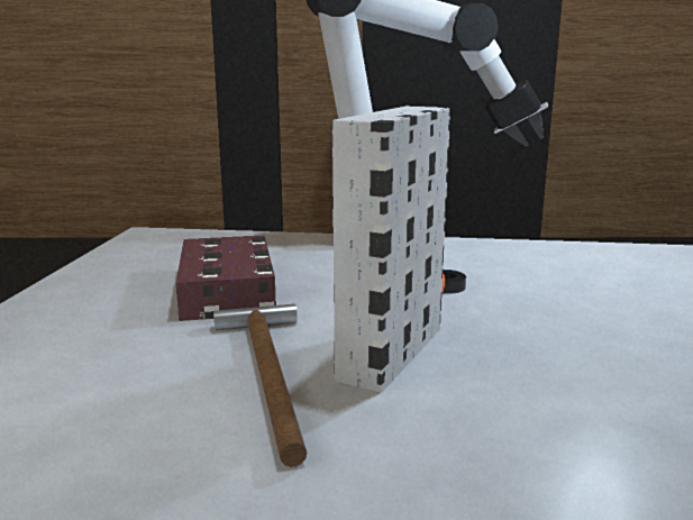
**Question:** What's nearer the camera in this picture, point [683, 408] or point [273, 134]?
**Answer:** The nearer one is point [683, 408].

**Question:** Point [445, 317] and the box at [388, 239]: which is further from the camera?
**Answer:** It's point [445, 317].

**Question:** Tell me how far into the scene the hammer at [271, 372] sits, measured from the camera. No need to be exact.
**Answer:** Maybe 705 millimetres.

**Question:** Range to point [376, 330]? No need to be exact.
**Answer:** Roughly 693 millimetres from the viewpoint.

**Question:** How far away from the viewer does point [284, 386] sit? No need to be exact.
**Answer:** Estimated at 680 millimetres.

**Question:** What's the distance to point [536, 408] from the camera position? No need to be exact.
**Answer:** That's 682 millimetres.

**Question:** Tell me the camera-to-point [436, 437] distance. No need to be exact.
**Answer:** Its depth is about 631 millimetres.

